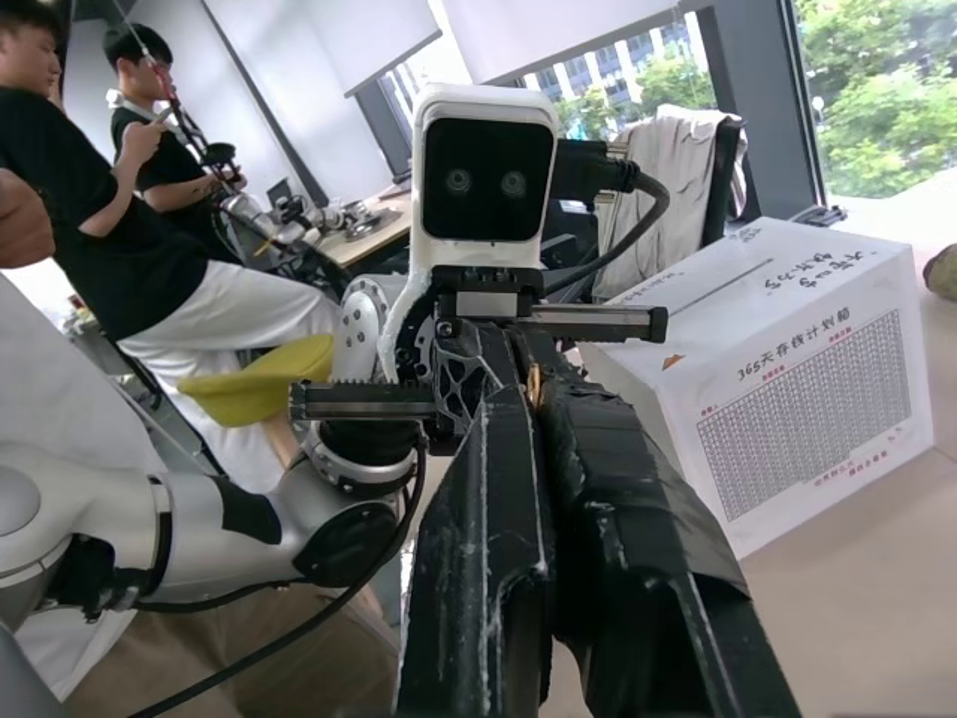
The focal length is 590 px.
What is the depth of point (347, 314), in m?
0.317
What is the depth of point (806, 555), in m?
0.341
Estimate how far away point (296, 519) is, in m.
0.334
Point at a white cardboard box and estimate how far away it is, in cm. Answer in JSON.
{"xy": [778, 389], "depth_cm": 31.8}
